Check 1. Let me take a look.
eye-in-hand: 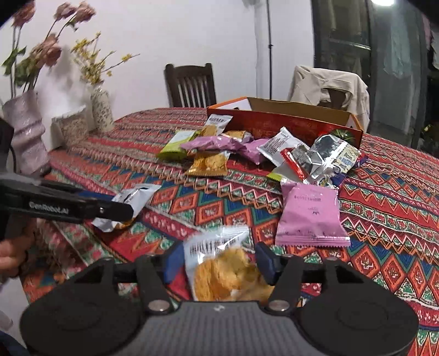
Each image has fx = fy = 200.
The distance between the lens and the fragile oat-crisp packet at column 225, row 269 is 0.130 metres.
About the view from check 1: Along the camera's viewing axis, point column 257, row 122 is 0.380 metres out.
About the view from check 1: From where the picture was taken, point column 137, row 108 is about 0.843 metres away.
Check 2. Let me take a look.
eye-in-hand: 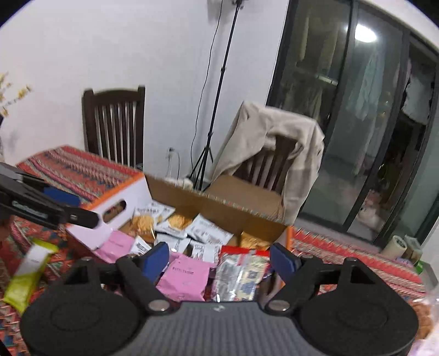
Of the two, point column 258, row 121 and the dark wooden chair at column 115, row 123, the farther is point column 258, row 121.
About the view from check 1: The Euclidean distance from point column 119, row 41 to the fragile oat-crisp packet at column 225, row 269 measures 0.977 metres.
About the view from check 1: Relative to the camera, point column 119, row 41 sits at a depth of 0.609 metres.
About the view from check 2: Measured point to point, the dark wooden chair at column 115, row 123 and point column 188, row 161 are 0.957 metres apart.
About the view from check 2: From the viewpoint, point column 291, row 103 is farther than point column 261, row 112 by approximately 0.591 metres.
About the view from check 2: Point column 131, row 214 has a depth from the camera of 0.390 metres.
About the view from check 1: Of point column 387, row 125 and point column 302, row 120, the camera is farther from point column 387, row 125.
